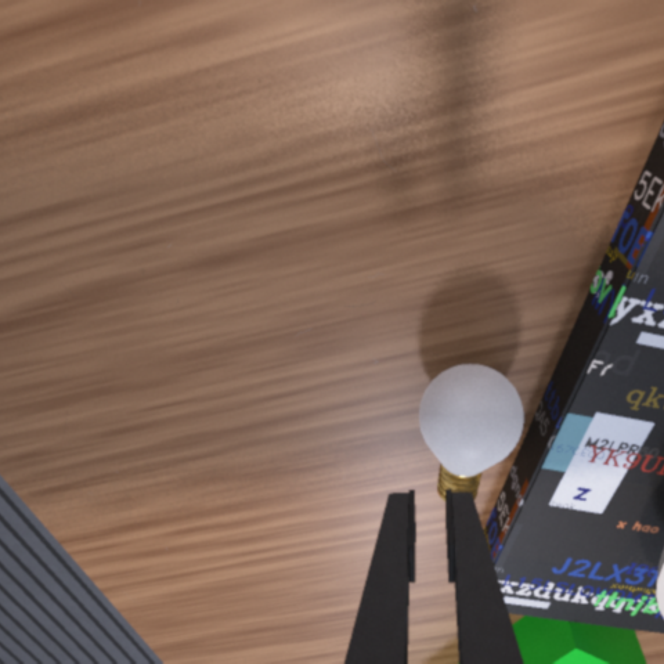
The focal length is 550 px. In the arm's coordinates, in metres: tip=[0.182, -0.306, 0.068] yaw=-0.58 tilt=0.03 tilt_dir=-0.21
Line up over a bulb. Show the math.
Bulb: pixel (469, 423)
Spot straight below the gripper: (426, 426)
Error right in the picture ≈ 0.012 m
Error up in the picture ≈ 0.005 m
Picture right, in the arm's axes = (cos(yaw), sin(yaw)) = (cos(-0.58), sin(-0.58)) = (0.836, -0.548)
Picture up, in the arm's axes = (-sin(yaw), cos(yaw)) = (0.548, 0.836)
Move = error right · picture right + error up · picture up = 0.012 · (0.836, -0.548) + 0.005 · (0.548, 0.836) = (0.013, -0.002) m
Target = tip + move = (0.182, -0.306) + (0.013, -0.002) = (0.195, -0.308) m
Distance to move = √(0.013² + (-0.002)²) = 0.013 m
Lined up already (within 0.02 m)? 0.013 < 0.02, so yes
